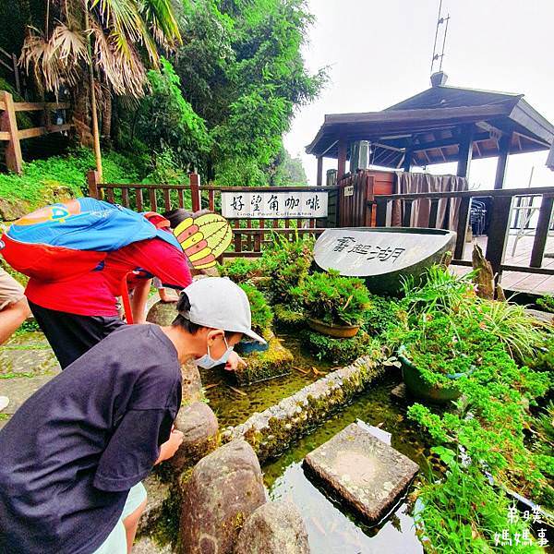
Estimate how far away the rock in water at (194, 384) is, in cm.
245.5
